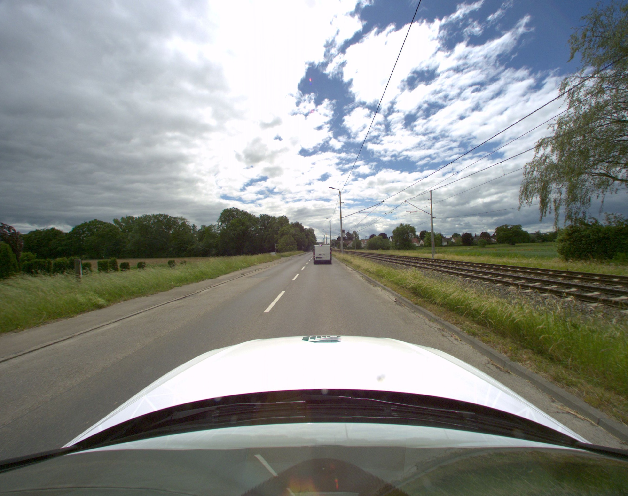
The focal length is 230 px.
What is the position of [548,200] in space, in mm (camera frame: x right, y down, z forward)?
(18315, -3599, 18665)

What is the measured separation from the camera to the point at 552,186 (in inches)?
831

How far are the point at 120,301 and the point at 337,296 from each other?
7.25 meters

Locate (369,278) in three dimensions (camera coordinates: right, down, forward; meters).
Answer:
(2.49, 1.54, 11.54)

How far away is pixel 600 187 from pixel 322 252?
64.9 ft

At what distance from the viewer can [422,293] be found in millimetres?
6790

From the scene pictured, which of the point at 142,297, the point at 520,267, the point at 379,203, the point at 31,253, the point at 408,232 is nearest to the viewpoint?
the point at 142,297

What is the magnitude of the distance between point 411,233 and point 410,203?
47.7 meters

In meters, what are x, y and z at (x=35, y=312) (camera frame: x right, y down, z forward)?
(-7.09, 1.62, 5.90)

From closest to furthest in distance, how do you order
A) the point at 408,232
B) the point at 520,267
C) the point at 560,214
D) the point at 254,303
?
the point at 254,303 < the point at 520,267 < the point at 560,214 < the point at 408,232

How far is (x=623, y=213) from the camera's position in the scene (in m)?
16.2

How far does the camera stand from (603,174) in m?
16.9

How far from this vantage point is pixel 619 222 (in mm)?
16342

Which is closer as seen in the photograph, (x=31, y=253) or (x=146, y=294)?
(x=146, y=294)

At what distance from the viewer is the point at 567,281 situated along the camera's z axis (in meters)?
9.28

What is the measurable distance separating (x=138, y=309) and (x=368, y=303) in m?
6.64

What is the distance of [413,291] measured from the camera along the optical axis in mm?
7518

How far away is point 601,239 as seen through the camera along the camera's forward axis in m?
17.0

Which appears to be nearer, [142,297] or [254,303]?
[254,303]

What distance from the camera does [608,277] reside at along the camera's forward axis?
32.6ft

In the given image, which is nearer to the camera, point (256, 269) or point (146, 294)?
point (146, 294)

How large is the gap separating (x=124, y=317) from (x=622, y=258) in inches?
1053

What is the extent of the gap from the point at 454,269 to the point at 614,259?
11130 mm
